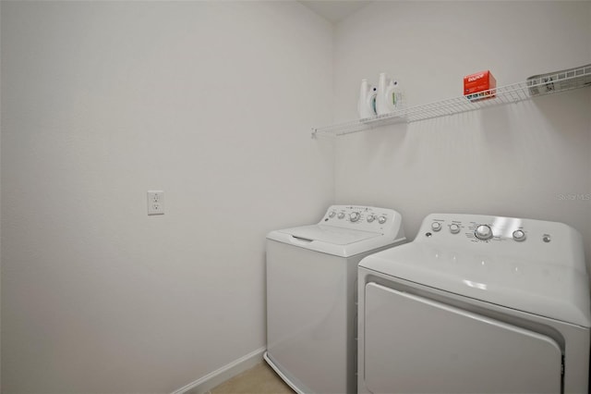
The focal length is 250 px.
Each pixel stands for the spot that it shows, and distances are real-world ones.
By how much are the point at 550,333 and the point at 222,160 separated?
1.55 m

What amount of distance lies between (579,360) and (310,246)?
0.96 metres

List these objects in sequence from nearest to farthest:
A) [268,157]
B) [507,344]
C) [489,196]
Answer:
[507,344] → [489,196] → [268,157]

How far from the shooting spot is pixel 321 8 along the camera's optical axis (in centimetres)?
203

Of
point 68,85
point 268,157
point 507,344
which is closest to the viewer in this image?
point 507,344

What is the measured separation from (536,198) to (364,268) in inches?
38.3

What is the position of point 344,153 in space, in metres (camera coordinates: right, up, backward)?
(0.42, 0.36, -2.15)

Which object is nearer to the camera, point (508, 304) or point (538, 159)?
point (508, 304)

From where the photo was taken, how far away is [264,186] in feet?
5.73

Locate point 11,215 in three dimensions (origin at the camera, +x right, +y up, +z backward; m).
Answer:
(-1.11, -0.07, -0.99)

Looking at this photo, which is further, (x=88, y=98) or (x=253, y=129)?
(x=253, y=129)

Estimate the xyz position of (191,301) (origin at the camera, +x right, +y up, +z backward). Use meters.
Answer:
(-0.59, -0.60, -1.46)

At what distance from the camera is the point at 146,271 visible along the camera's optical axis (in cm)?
130

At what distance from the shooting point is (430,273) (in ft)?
3.04

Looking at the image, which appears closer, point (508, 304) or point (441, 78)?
point (508, 304)

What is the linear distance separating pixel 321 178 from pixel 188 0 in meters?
1.42

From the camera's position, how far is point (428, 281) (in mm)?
917

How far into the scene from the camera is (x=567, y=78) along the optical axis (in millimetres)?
1031

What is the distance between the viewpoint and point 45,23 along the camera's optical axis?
1037 millimetres

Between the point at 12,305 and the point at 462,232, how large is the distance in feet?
6.55

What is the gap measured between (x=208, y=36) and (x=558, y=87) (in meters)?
1.80

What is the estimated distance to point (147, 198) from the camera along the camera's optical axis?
1292 mm

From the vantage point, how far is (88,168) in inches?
44.8
